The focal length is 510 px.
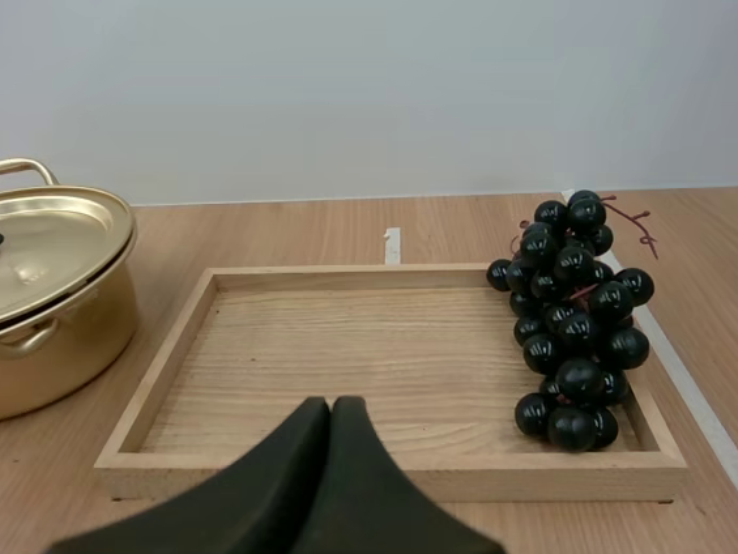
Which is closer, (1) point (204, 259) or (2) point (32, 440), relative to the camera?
(2) point (32, 440)

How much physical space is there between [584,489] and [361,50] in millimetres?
350

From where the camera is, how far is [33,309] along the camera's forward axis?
0.253 m

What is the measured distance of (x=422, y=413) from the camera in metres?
0.263

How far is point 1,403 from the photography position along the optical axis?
277mm

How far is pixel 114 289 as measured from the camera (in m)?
0.301

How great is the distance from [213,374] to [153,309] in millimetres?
101

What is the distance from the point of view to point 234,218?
470 mm

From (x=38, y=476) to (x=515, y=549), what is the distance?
0.767 ft

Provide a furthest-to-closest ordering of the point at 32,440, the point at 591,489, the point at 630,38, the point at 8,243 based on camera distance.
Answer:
1. the point at 630,38
2. the point at 8,243
3. the point at 32,440
4. the point at 591,489

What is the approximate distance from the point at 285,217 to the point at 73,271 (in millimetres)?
208

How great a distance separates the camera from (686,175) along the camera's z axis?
0.456m

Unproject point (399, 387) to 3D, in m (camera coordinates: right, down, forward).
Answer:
(0.017, 0.061, 0.280)

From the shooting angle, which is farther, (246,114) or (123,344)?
(246,114)

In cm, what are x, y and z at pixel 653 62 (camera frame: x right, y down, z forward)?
(23.1, -17.4, 40.0)

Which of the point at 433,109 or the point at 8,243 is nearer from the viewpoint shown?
the point at 8,243

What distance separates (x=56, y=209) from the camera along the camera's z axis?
0.353 m

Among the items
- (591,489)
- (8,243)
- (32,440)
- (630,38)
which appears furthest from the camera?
(630,38)

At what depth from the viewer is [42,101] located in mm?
450

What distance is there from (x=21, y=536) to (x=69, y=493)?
2.3 cm

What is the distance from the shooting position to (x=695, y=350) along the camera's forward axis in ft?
0.964

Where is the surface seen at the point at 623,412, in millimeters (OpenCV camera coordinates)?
(129, 69, 250)

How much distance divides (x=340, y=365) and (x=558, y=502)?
0.442ft
